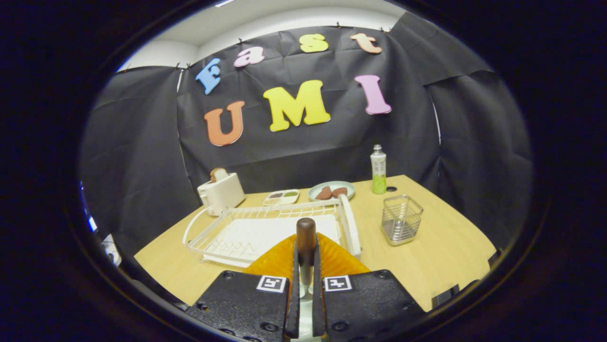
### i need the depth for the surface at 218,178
607 mm

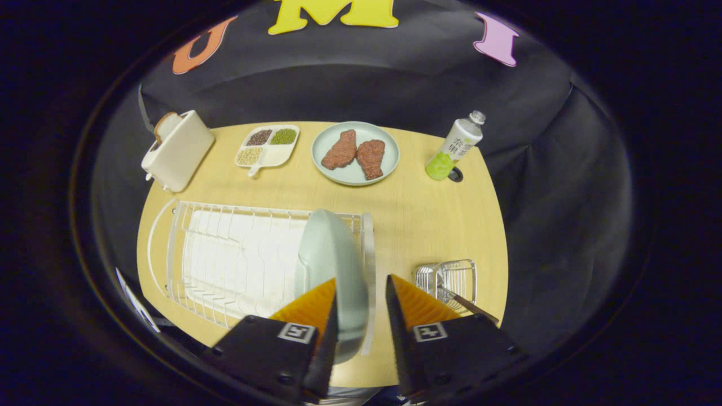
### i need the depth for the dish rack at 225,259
266 mm

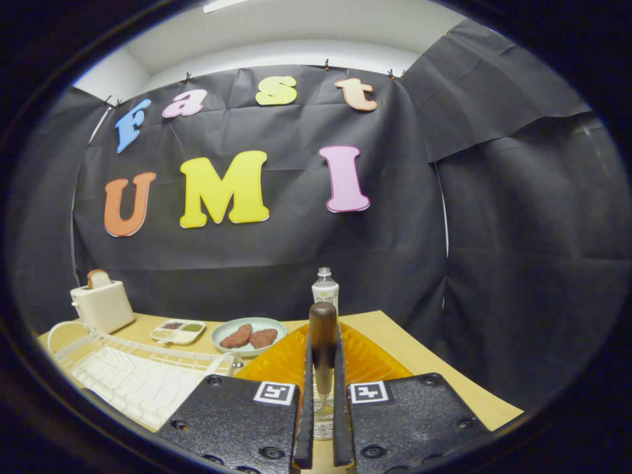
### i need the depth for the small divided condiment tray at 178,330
468 mm

